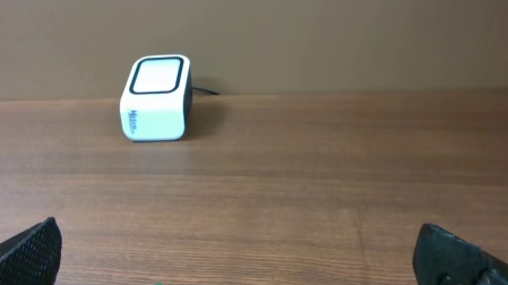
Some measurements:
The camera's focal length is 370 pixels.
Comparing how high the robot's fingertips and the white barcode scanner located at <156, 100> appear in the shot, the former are lower.
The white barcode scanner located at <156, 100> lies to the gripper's left.
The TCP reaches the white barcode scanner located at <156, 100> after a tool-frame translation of 4.4 inches to the left, 5.0 inches down and 15.1 inches forward.
